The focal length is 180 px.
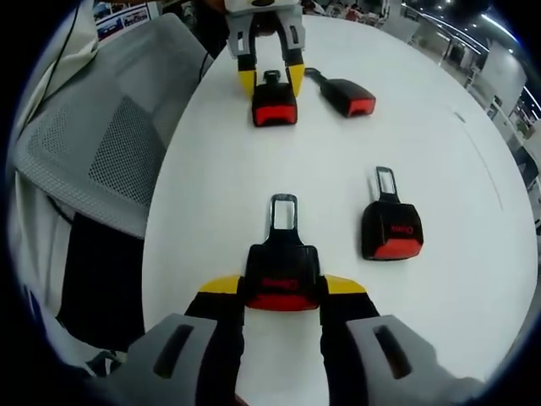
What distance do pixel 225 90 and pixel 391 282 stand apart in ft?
1.139

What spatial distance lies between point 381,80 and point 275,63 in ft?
0.787

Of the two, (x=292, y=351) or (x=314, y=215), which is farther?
(x=314, y=215)

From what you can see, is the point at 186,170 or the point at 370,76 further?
the point at 370,76

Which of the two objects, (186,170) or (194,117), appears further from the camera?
(194,117)

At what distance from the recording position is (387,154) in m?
0.183

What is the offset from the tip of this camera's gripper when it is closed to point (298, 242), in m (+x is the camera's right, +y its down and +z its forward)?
(0.013, -0.032, 0.005)

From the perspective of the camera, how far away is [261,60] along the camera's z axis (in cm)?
31.1

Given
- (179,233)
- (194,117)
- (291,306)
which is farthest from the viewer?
(194,117)

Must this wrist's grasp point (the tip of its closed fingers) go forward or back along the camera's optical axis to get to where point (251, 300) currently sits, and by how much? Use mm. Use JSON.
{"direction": "back", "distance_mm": 22}

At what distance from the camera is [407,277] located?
12.2 centimetres

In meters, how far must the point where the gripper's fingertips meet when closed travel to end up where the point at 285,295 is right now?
0.024

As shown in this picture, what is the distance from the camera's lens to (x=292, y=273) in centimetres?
10.9

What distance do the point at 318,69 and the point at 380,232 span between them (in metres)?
0.336

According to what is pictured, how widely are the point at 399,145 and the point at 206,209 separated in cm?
24.6

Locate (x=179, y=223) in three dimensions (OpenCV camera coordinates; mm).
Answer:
(-91, 20, 152)

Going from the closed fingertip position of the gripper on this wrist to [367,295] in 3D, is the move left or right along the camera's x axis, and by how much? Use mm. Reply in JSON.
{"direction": "right", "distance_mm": 45}

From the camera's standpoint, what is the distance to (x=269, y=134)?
7.76 inches

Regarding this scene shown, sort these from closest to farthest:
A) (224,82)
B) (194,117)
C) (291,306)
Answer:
(291,306) → (194,117) → (224,82)

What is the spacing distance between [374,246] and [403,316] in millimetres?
81

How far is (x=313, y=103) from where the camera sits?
0.225 meters

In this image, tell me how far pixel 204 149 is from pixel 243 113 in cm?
7.4

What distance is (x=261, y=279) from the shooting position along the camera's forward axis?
0.108 metres

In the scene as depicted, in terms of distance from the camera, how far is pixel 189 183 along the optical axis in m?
0.171

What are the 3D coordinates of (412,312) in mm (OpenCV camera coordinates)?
(126, 101, 106)

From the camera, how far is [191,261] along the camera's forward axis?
0.137 meters

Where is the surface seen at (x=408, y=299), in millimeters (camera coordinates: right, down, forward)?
(121, 88, 113)
